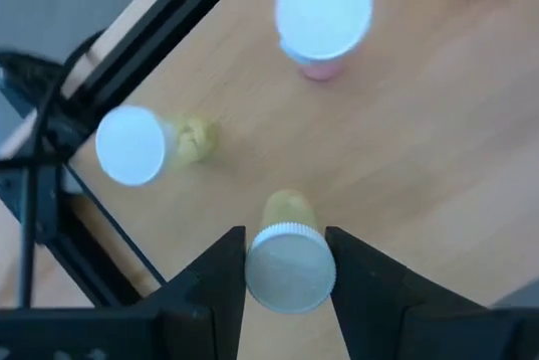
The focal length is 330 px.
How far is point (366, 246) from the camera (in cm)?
8.9
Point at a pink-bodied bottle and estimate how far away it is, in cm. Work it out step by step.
Location: (323, 31)
Edges: (280, 40), (361, 40)
Span in the image = 361 − 280 = 81 px
Physical span ≈ 2.3 cm
Depth = focal length × physical span / span in the image = 330 × 2.3 / 81 = 9.4 cm
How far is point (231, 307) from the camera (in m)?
0.08
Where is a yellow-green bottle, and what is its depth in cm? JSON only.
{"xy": [286, 263], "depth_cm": 9.1}
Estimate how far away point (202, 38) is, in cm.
15.9
